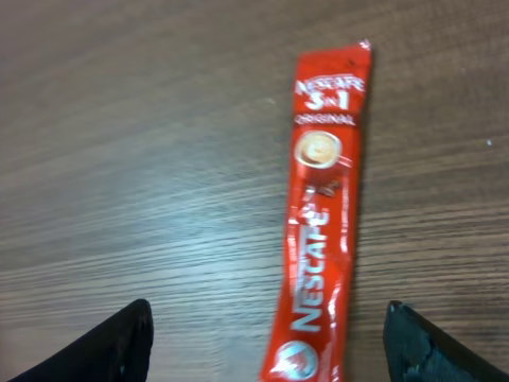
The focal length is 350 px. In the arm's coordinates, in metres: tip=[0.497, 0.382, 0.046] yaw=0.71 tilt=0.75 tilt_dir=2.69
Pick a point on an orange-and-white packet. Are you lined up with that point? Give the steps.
Orange-and-white packet: pixel (305, 350)
Where the gripper would land if it went straight down: (305, 305)
Gap right in the image ≈ 0.001 m
Gap up in the image ≈ -0.016 m
Image right, in the arm's axes = (cos(yaw), sin(yaw)) = (cos(0.71), sin(0.71)) = (0.758, 0.652)
Image up, in the arm's axes = (-sin(yaw), cos(yaw)) = (-0.652, 0.758)
Move = gap right × image right + gap up × image up = 0.001 × (0.758, 0.652) + (-0.016) × (-0.652, 0.758) = (0.011, -0.011) m
Goal = tip + move = (0.497, 0.382) + (0.011, -0.011) = (0.508, 0.371) m
Distance to move = √(0.011² + (-0.011)²) = 0.016 m
Lined up (within 0.02 m)? 0.016 < 0.02, so yes
